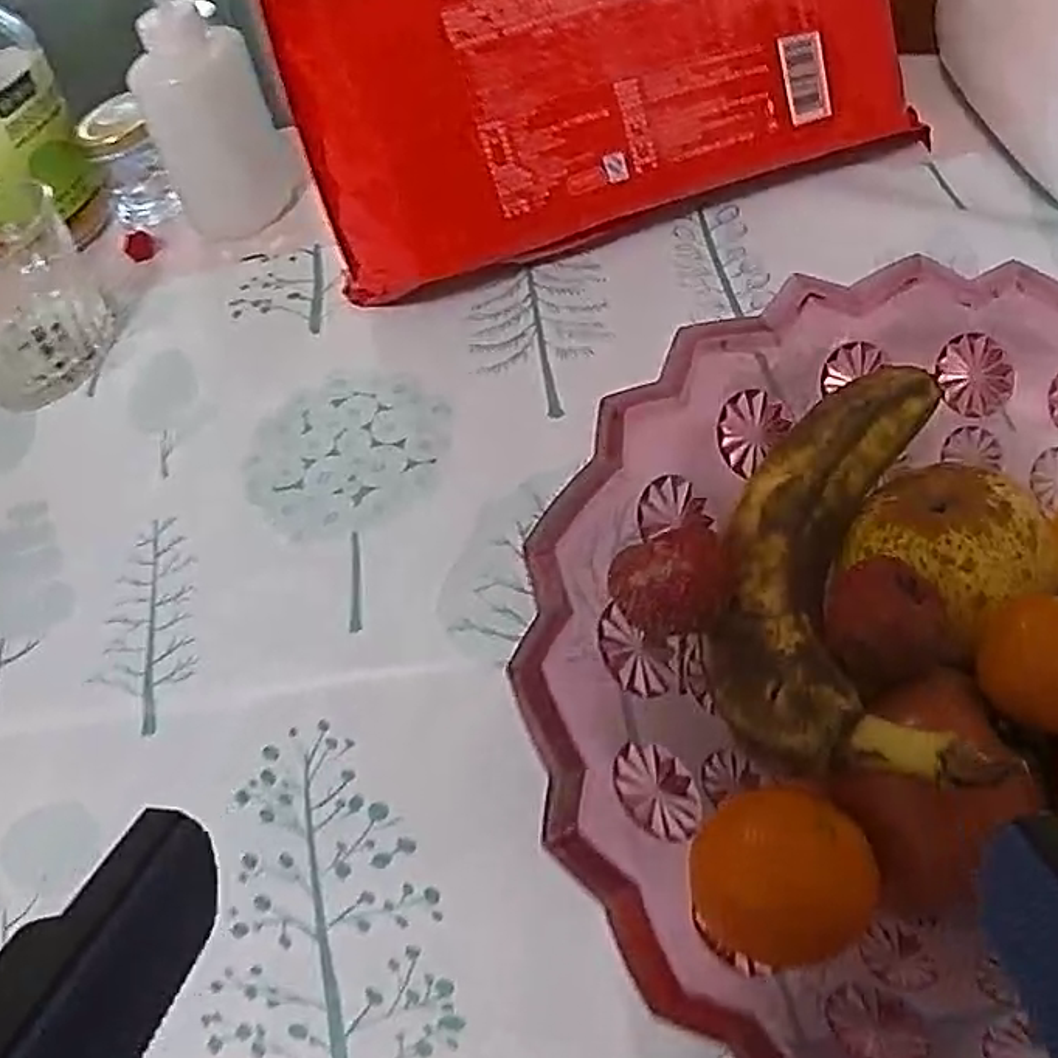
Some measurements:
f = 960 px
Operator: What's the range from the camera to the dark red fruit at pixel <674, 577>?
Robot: Approximately 24.4 cm
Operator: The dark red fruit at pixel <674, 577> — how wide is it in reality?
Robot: Approximately 3.2 cm
